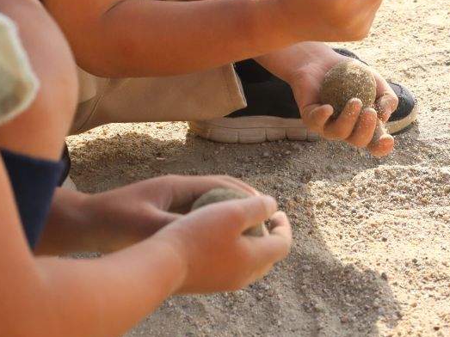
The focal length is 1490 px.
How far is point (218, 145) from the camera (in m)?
1.33
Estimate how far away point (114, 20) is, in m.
1.12
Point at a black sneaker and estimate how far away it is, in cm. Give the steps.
Position in the image: (280, 110)
Edge pixels: (189, 124), (415, 101)
Size in pixels = √((415 - 189)² + (124 - 101)²) = 227 px
Actual size ≈ 20.2 cm
Depth = focal length · actual size / size in pixels = 1490 · 20.2 / 227 = 132.6 cm
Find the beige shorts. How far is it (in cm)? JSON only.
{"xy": [154, 89], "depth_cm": 126.4}
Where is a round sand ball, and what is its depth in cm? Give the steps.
Position in the image: (225, 198)
Edge pixels: (205, 192), (263, 227)
Size in pixels = √((263 - 205)² + (227 - 192)²) = 68 px
Actual size ≈ 4.2 cm
Depth = focal length · actual size / size in pixels = 1490 · 4.2 / 68 = 92.0 cm
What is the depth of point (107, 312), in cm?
81.2
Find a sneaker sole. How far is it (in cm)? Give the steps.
Position in the image: (270, 128)
Edge pixels: (191, 130), (415, 119)
Size in pixels = √((415 - 191)² + (130 - 119)²) = 224 px
Actual size ≈ 20.0 cm
Depth = focal length · actual size / size in pixels = 1490 · 20.0 / 224 = 133.0 cm
